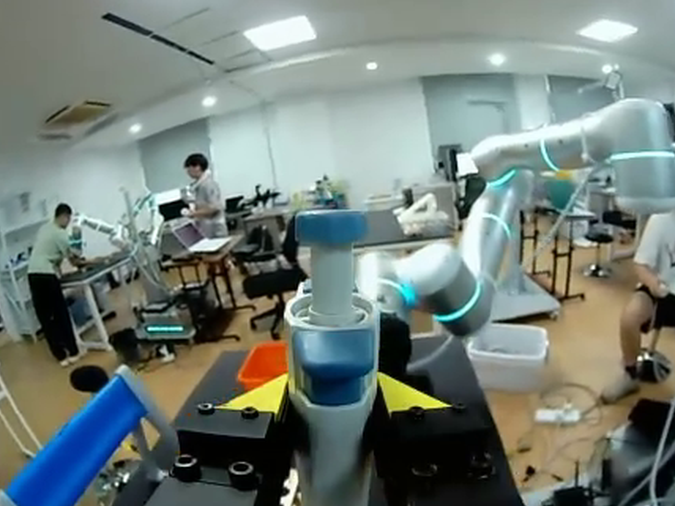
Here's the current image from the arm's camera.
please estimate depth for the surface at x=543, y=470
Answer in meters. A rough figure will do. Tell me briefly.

Close to 1.0 metres.

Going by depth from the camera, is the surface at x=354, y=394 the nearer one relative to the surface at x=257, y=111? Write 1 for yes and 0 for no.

1

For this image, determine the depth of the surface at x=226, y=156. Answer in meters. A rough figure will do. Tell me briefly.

Around 5.4 metres.

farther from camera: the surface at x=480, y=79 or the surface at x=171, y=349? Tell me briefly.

The surface at x=480, y=79 is deeper.

